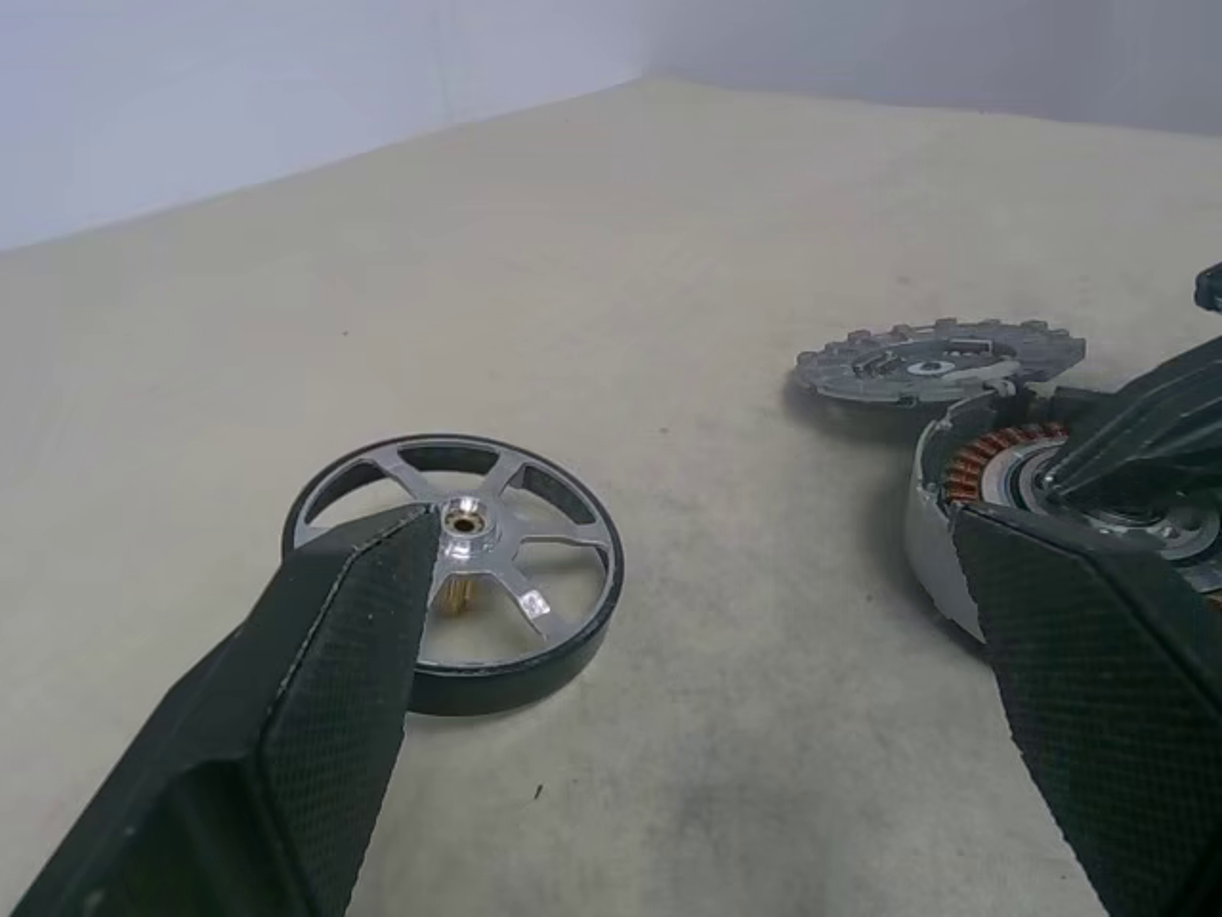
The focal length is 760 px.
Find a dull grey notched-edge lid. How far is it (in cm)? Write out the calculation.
Location: (944, 362)
Edges: (794, 369), (1082, 353)
Size in pixels = √((1082 - 794)² + (369 - 353)²) = 288 px
Physical size ≈ 10.0 cm
Distance = focal length × physical size / size in pixels = 760 × 10.0 / 288 = 26.4 cm
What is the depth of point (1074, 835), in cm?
7.5
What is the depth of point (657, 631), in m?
0.203
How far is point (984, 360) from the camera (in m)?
0.266
